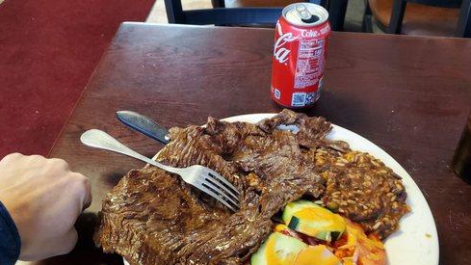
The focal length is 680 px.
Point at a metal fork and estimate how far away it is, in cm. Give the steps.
Position in the image: (186, 173)
Opposite edges: (84, 133), (238, 197)
Span in pixels = √((238 − 84)² + (197 − 133)²) = 167 px
Physical span ≈ 16.9 cm
Depth = focal length × physical span ÷ span in pixels = 680 × 16.9 ÷ 167 = 68.8 cm
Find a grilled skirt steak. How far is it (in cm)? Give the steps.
Position in the image: (204, 223)
Opposite edges: (106, 251), (328, 130)
Span in pixels = √((328 − 106)² + (251 − 130)²) = 253 px
Physical span ≈ 25.4 cm
Depth = focal length × physical span ÷ span in pixels = 680 × 25.4 ÷ 253 = 68.3 cm
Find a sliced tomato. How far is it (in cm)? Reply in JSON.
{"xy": [362, 249], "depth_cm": 63.4}
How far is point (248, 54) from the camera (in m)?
0.940
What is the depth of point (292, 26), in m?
0.749
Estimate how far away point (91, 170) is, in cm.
77.9
